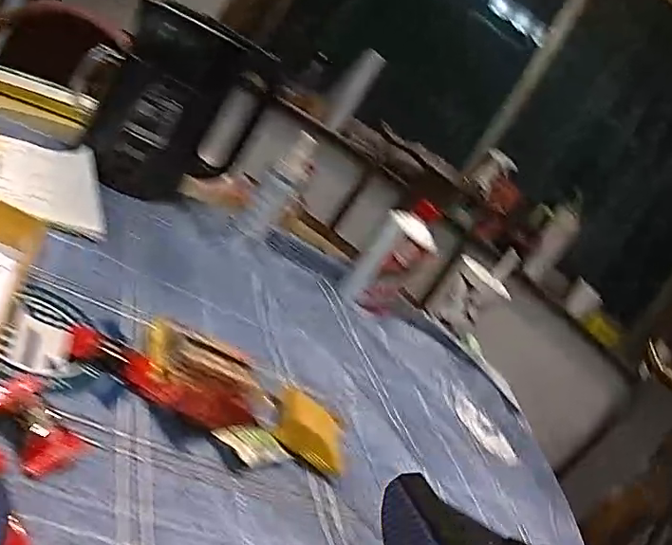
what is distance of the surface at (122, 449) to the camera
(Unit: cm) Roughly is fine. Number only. 32
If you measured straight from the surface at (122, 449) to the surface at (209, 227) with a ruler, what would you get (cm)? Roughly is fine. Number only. 44
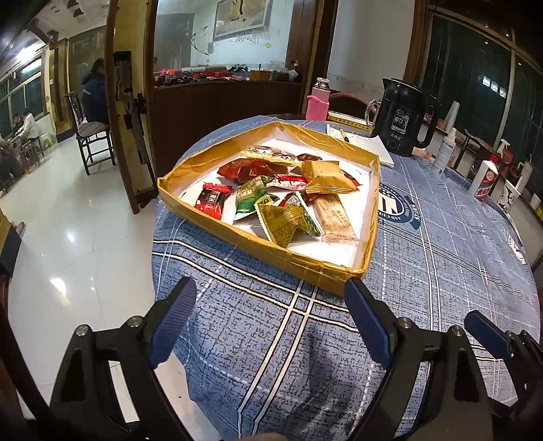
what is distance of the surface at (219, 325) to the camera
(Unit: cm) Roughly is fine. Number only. 14
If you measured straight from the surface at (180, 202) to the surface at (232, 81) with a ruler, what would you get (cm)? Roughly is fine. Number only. 134
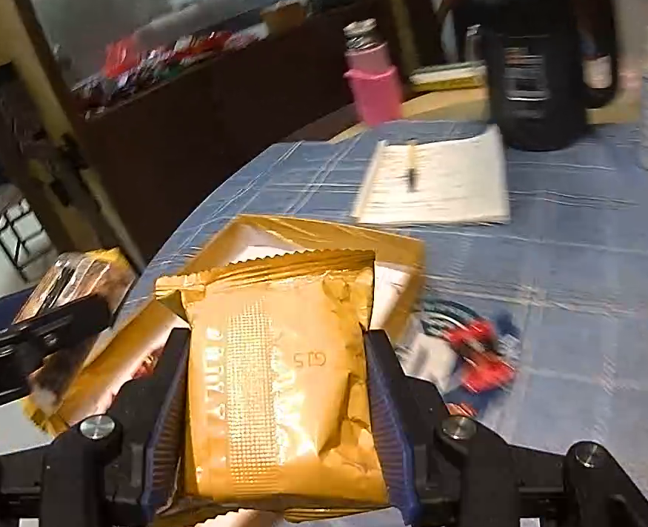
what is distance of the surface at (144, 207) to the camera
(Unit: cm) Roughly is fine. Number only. 143
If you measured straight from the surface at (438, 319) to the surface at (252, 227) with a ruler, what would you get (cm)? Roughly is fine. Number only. 24
